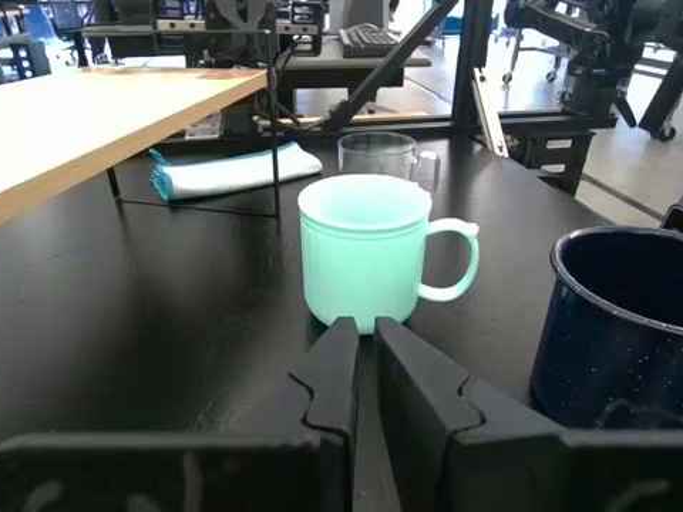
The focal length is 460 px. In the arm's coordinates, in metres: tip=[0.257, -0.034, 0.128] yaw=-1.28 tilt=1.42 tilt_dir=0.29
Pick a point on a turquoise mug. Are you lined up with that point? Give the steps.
Turquoise mug: pixel (366, 266)
Spot straight below the gripper: below the picture
Gap right in the picture ≈ 0.014 m
Gap up in the picture ≈ 0.152 m
Picture right, in the arm's axes = (cos(yaw), sin(yaw)) = (cos(-1.28), sin(-1.28)) = (0.287, -0.958)
Picture up, in the arm's axes = (-sin(yaw), cos(yaw)) = (0.958, 0.287)
Move = gap right × picture right + gap up × picture up = 0.014 × (0.287, -0.958) + 0.152 × (0.958, 0.287) = (0.150, 0.030) m
New position = tip + move = (0.257, -0.034) + (0.150, 0.030) = (0.407, -0.004) m
Distance to move = √(0.150² + 0.030²) = 0.153 m
Lined up (within 0.02 m)? 0.153 ≥ 0.02, so no
